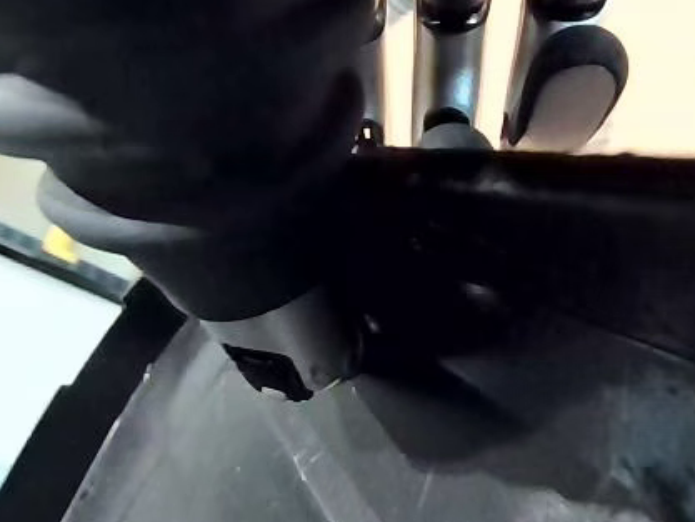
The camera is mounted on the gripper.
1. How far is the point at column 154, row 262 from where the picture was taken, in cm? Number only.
7.2
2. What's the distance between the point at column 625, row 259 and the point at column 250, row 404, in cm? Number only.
11.4
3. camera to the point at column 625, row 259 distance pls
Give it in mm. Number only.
71
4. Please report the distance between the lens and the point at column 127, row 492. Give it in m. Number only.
0.194
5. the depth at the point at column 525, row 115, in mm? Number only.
107
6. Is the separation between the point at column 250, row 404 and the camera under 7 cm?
nope
